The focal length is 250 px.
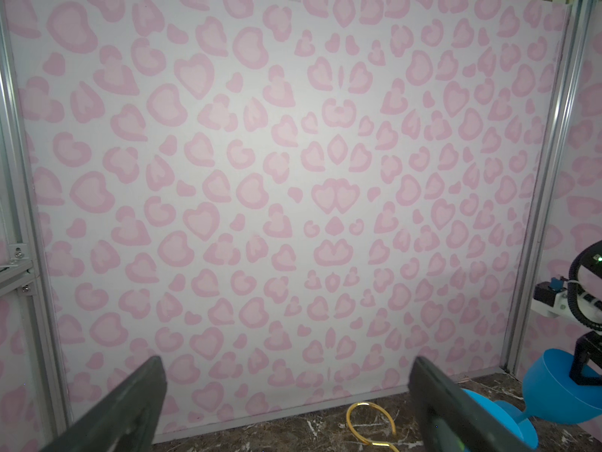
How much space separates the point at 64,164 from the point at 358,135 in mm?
590

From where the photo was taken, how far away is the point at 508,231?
0.760m

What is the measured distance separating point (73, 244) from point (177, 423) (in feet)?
1.452

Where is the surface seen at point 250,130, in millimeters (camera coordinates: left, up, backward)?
(108, 186, -520)

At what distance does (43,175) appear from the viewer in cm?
42.1

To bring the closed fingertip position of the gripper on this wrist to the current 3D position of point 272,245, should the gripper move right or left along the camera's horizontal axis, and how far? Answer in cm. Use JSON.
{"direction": "left", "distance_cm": 6.0}

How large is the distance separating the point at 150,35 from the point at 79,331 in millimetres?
552

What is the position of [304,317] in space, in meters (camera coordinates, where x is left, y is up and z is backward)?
(-0.007, -0.212, -0.626)

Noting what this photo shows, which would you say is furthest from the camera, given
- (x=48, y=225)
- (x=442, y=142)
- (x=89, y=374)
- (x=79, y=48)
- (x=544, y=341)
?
(x=544, y=341)

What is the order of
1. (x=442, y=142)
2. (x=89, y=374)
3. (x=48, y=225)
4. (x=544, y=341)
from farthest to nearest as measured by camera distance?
1. (x=544, y=341)
2. (x=442, y=142)
3. (x=89, y=374)
4. (x=48, y=225)

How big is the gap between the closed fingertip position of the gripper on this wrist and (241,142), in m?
0.490

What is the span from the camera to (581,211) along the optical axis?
691 millimetres

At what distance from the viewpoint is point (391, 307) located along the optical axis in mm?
695

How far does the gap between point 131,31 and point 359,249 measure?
0.619 metres

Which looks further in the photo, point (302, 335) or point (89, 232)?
point (302, 335)

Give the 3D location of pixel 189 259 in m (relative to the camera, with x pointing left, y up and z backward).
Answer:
(0.239, -0.067, -0.523)

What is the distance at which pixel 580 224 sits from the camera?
0.692m

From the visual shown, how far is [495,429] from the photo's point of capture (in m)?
0.064

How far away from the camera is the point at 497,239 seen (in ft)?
2.478

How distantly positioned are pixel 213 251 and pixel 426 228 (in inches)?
21.26

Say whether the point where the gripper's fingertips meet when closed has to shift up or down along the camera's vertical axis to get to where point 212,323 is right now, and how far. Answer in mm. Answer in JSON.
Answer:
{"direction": "down", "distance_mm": 155}

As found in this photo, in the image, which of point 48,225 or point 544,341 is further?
point 544,341

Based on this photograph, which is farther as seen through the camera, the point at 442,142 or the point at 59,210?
the point at 442,142

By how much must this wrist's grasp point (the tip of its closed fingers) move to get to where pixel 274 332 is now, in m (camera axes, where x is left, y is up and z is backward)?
(0.060, -0.189, -0.515)

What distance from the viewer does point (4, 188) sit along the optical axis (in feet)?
1.253

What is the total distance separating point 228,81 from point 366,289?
1.811 ft

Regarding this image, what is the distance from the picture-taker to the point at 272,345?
0.613 meters
